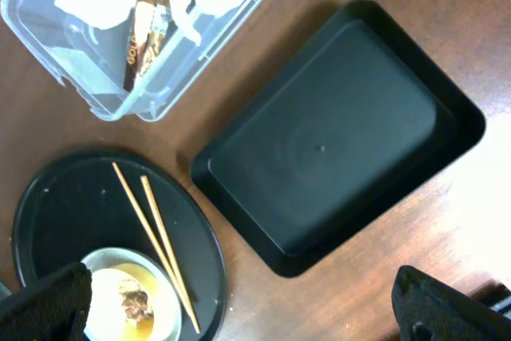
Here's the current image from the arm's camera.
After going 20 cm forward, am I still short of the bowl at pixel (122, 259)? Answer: Yes.
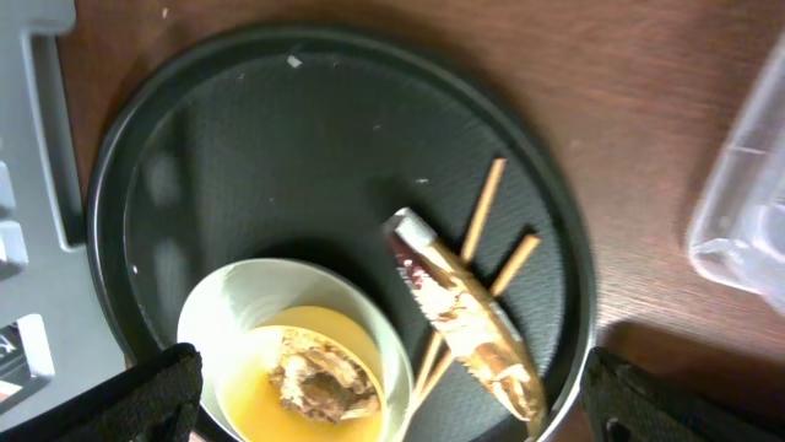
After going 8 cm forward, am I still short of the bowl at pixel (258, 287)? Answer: Yes.
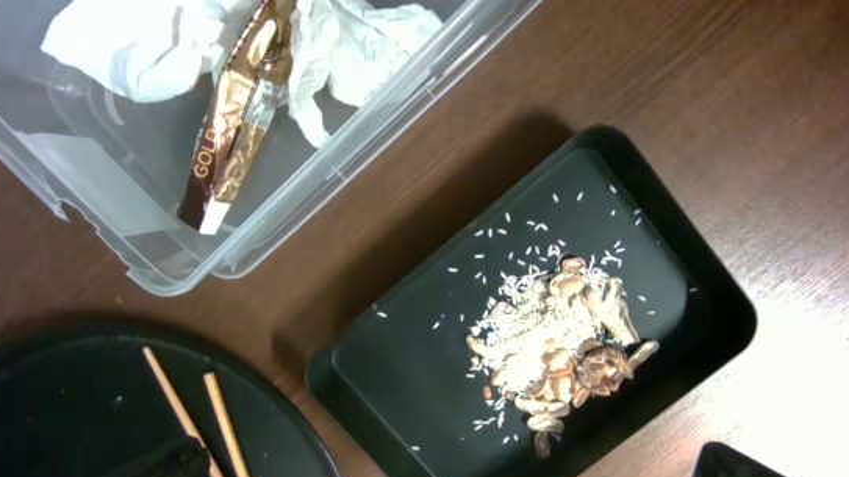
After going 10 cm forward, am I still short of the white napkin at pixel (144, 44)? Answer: Yes.
